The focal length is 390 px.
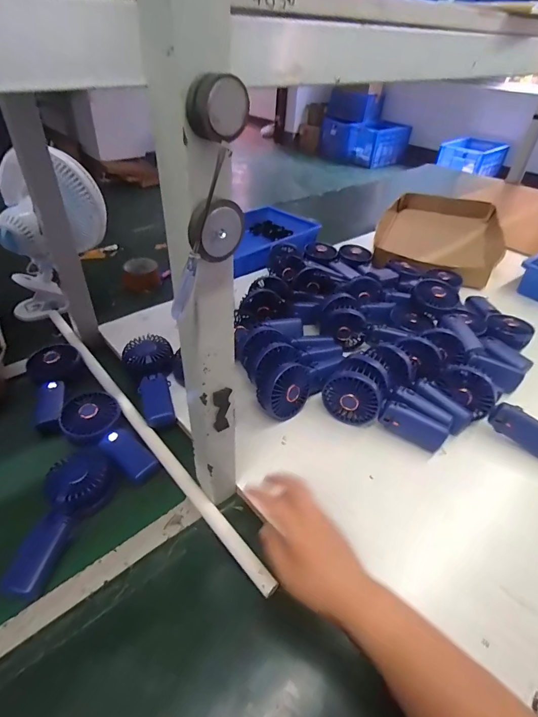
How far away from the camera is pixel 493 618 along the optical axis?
0.430 metres

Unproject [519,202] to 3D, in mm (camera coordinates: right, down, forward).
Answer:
(961, -605, 1547)

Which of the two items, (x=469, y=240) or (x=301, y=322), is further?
(x=469, y=240)

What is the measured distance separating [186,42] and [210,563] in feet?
1.590

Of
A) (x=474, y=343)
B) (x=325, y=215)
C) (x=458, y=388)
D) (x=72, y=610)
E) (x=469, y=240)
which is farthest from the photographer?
(x=325, y=215)

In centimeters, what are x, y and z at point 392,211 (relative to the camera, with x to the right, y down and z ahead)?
(41.4, -49.8, 133.4)

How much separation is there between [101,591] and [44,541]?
9.1 centimetres

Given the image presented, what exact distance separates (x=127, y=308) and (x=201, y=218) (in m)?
0.683

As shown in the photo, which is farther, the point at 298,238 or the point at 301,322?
the point at 298,238

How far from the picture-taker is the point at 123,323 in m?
0.765

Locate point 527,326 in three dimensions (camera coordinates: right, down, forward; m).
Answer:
(0.497, -0.063, 0.777)

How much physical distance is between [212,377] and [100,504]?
0.894ft

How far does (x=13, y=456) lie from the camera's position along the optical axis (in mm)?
563

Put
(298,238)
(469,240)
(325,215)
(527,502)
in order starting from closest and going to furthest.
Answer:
(527,502)
(298,238)
(469,240)
(325,215)

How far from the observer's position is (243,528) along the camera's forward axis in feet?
1.613

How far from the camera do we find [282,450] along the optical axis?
57.2 centimetres

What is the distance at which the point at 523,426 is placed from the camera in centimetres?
58.5

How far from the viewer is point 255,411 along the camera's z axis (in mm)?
623

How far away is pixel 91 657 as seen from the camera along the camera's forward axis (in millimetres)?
386

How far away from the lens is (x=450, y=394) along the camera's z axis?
2.034ft

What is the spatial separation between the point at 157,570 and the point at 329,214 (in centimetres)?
146.8

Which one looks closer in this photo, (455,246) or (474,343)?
(474,343)

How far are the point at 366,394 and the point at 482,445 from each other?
7.95 inches
